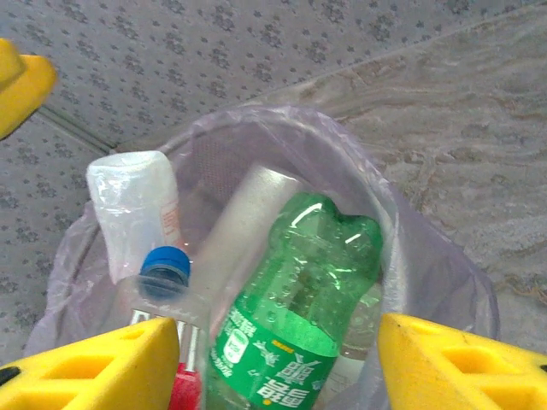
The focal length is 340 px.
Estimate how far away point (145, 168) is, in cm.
22.2
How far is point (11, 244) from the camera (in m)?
0.734
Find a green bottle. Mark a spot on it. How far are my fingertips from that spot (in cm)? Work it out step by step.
Where the fingertips would meet: at (278, 331), depth: about 9.3 cm
Green bottle: at (274, 354), depth: about 14.9 cm
Forward = object depth - fingertip depth = 14.9 - 9.3 = 5.6 cm
Right of the fingertips: about -0.1 cm
Down from the fingertips: about 3.1 cm
Straight-line distance = sqrt(forward^2 + right^2 + down^2) = sqrt(5.6^2 + (-0.1)^2 + 3.1^2) = 6.4 cm
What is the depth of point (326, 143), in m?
0.190
